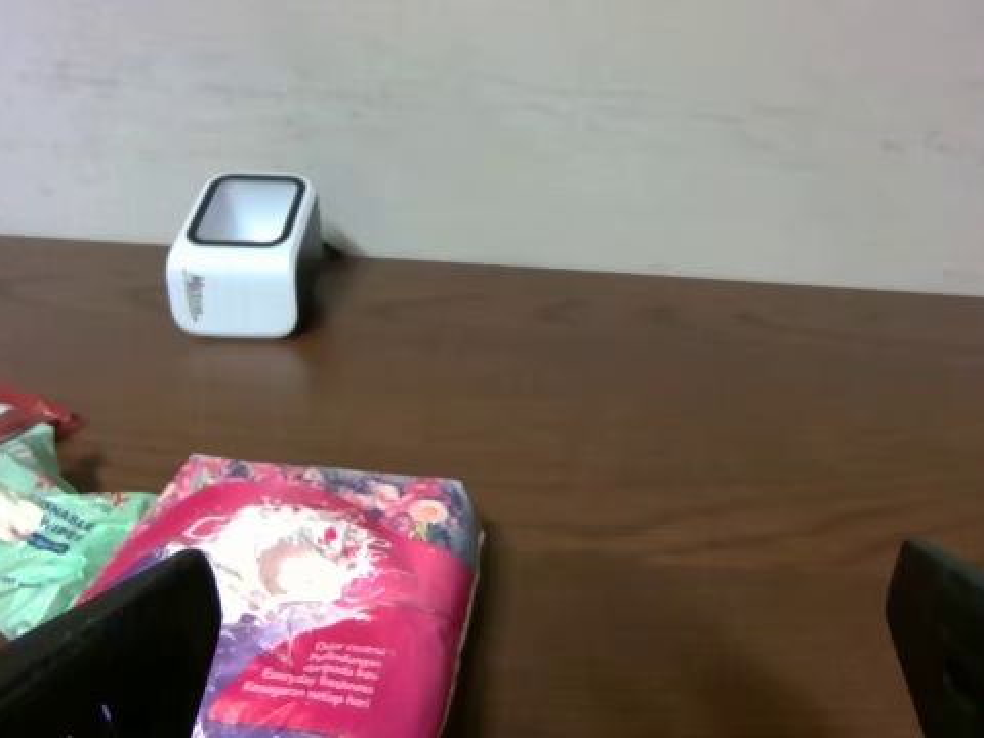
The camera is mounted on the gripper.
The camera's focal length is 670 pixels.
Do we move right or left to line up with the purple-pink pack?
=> Left.
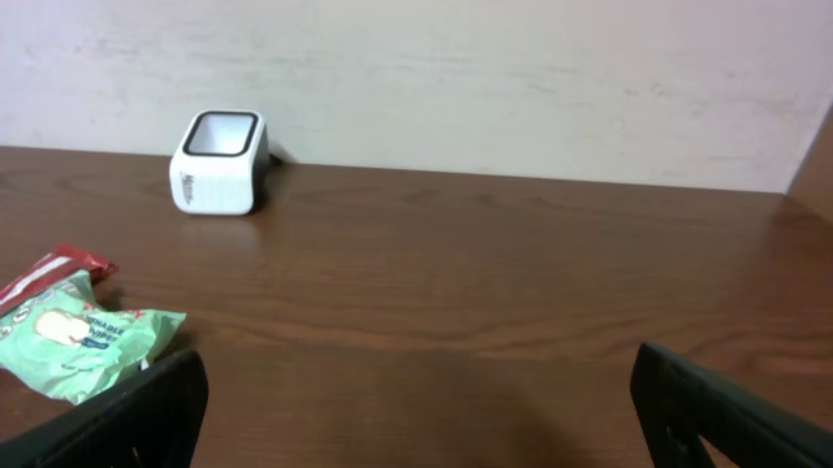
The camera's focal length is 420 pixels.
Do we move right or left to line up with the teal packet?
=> Left.
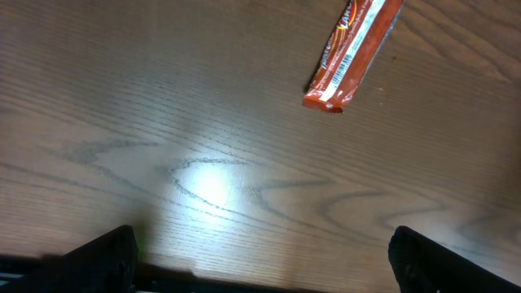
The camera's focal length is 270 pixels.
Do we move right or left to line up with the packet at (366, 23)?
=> Right.
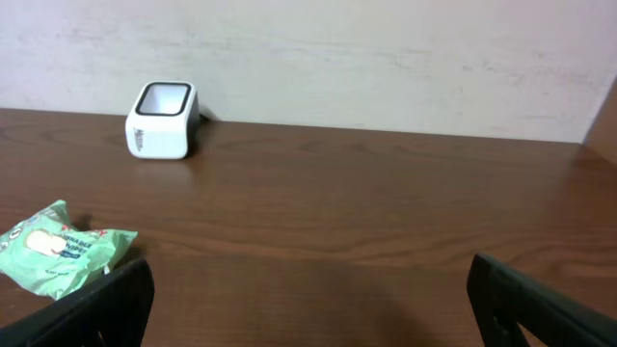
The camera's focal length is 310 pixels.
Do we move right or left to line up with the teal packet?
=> Left.
